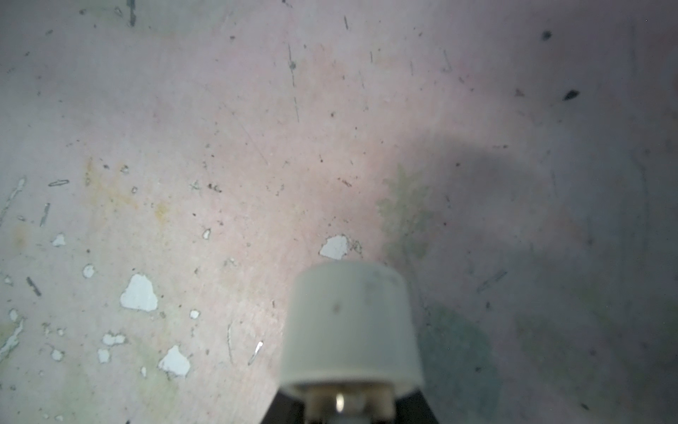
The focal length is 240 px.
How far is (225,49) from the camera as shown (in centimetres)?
10.6

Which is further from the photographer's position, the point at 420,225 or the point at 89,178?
the point at 89,178

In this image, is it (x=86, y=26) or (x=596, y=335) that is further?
(x=86, y=26)

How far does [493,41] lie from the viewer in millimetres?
89

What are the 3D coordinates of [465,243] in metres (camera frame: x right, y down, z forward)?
(0.047, 0.008, 0.092)

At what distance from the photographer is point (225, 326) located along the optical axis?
4.32 inches

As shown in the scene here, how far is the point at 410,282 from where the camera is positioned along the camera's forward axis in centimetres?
9.6

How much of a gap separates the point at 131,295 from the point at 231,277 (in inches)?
2.19

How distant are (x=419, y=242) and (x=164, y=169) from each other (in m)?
0.120

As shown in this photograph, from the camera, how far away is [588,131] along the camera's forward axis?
85mm

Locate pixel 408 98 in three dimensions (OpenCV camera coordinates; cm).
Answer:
(2.5, -4.6, 9.4)

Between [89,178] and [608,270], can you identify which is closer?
[608,270]

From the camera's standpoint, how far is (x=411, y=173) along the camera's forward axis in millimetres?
95

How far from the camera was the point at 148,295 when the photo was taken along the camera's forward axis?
0.116m

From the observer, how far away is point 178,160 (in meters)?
0.111

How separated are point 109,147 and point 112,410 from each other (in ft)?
0.407

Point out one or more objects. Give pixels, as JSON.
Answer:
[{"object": "white stapler", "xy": [352, 322]}]

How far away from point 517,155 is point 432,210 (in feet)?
0.118
